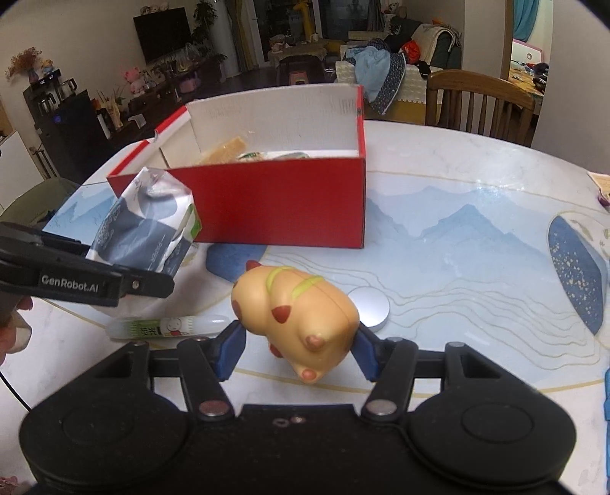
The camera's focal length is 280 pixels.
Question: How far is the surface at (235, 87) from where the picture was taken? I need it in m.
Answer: 3.312

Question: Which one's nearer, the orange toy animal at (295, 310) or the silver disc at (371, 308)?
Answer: orange toy animal

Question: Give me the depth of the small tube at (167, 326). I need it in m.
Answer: 0.235

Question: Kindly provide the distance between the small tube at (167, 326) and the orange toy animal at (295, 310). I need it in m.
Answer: 0.172

